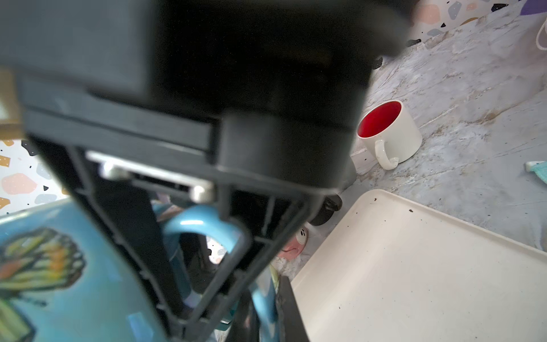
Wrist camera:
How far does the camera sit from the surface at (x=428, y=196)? about 28.6 cm
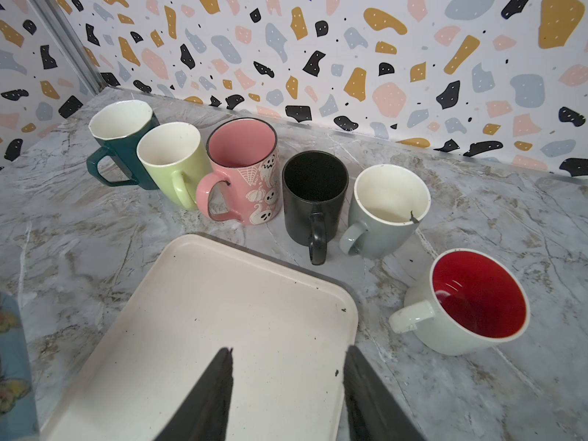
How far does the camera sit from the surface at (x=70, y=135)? about 49.9 cm
